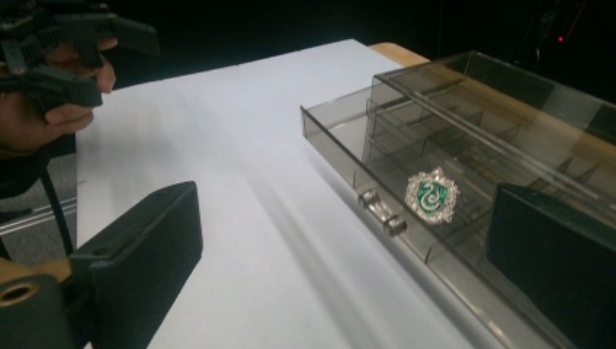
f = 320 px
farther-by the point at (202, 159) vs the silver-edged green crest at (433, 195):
15 cm
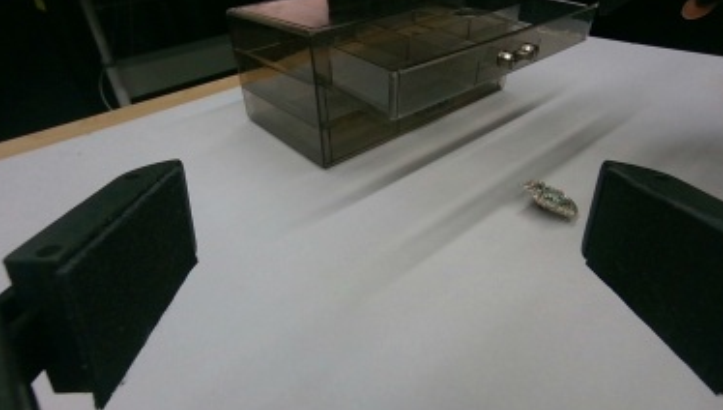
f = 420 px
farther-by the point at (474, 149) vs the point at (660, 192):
29 cm
